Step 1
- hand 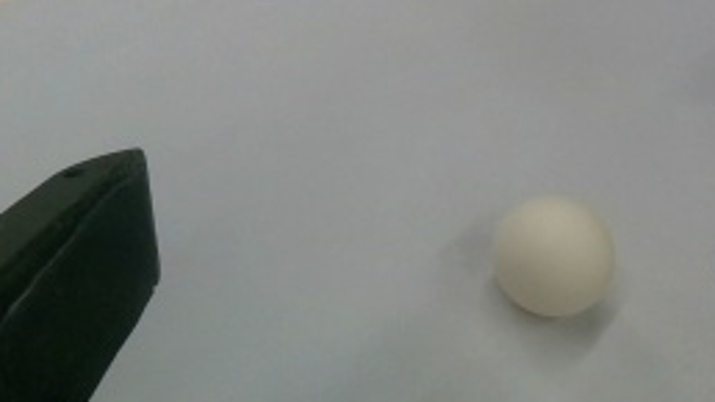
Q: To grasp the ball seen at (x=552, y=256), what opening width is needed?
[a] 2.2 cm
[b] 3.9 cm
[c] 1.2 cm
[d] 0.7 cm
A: [b] 3.9 cm
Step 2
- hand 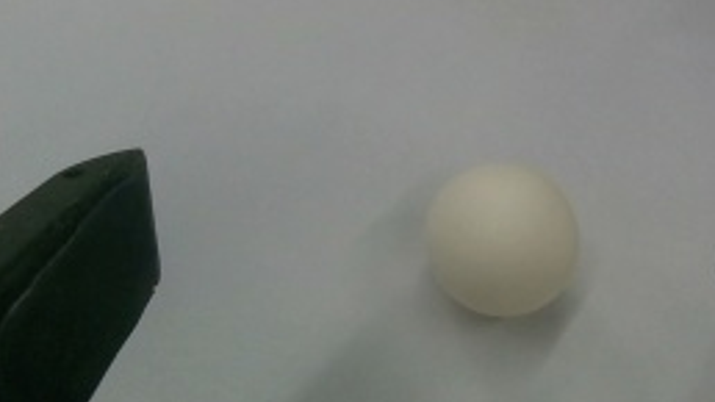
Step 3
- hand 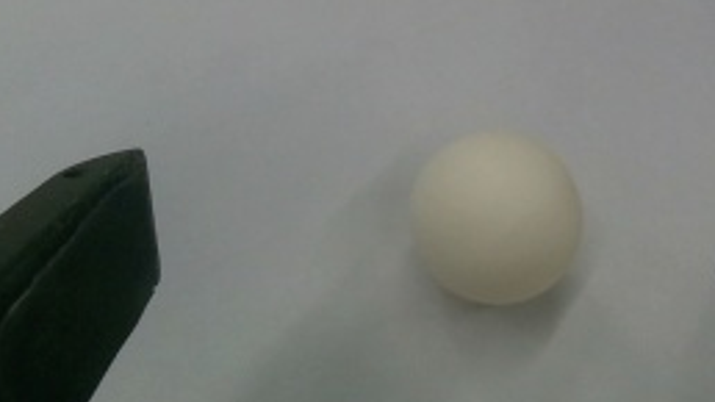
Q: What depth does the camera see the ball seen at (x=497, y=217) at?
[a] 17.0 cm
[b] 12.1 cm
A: [b] 12.1 cm
